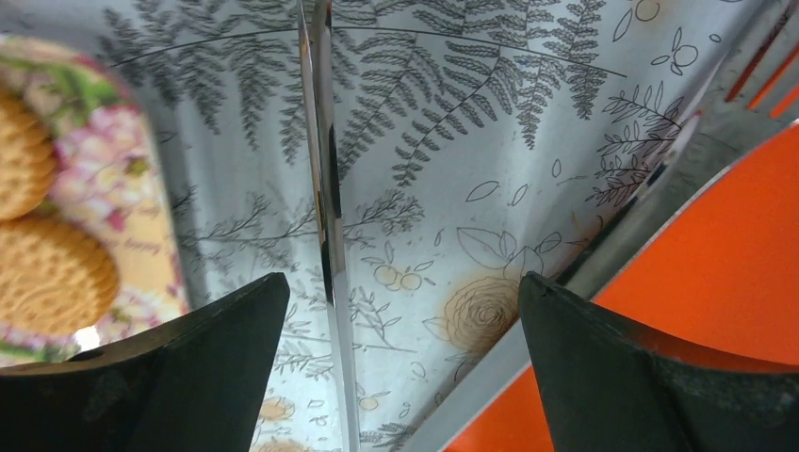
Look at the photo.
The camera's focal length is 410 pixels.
Q: Looking at this wrist camera image, in which direction, left or right, would the floral tray at (106, 195) have to be shifted to sit in line with the gripper?
(A) left
(B) right
A: B
Q: The spot occupied by the round tan cookie at (59, 278) is where the floral tray at (106, 195) needs to end up; what move in the camera's left/right, up/down and forward/back directions gets it there?
(A) left: 1 inch, down: 1 inch, forward: 0 inches
(B) right: 1 inch, up: 1 inch, forward: 0 inches
(C) right: 1 inch, down: 1 inch, forward: 0 inches
(D) left: 1 inch, up: 1 inch, forward: 0 inches
A: A
